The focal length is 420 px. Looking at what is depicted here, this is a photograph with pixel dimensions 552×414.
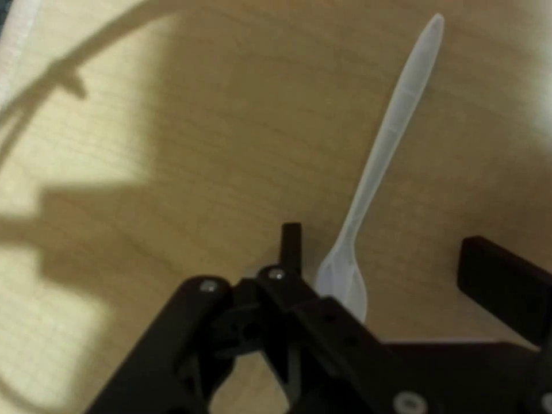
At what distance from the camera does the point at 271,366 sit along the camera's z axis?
0.118 meters

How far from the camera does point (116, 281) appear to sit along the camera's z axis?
184mm

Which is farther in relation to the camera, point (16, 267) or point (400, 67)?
point (16, 267)

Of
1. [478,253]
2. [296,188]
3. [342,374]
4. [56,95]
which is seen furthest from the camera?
[56,95]

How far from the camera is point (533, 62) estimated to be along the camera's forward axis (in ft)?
0.494

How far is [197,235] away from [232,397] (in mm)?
68

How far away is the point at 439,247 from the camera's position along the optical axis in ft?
0.517

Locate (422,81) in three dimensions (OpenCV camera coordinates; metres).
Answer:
(0.056, -0.048, 0.158)

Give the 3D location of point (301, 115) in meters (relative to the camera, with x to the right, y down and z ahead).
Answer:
(0.010, -0.036, 0.168)

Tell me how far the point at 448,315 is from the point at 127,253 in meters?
0.133

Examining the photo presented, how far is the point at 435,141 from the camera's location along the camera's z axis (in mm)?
158

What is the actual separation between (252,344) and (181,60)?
12.0 cm

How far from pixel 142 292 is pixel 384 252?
0.334 feet

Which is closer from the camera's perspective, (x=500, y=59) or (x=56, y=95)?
(x=500, y=59)

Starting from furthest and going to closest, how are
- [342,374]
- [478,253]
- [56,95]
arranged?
[56,95], [478,253], [342,374]

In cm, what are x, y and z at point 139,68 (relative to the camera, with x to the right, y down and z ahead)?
(-5.7, -5.8, 18.2)

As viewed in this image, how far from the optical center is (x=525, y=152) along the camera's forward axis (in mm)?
151

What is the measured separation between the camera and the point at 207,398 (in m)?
0.109

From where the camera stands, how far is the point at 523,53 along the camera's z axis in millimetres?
151

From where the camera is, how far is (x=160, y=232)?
18.0cm

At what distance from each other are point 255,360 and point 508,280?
0.327ft

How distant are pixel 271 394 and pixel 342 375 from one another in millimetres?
105

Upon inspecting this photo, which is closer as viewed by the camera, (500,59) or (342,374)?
(342,374)
